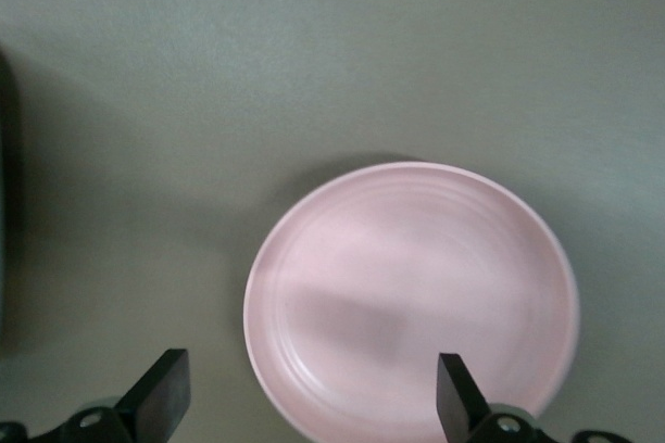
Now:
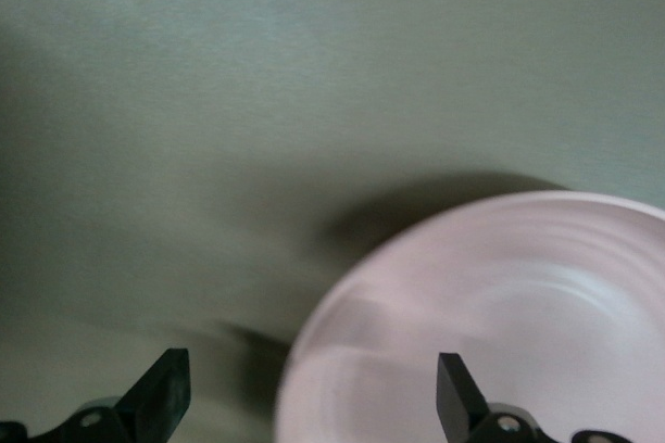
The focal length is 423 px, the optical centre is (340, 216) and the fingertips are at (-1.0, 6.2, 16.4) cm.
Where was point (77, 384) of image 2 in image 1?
[122, 325]
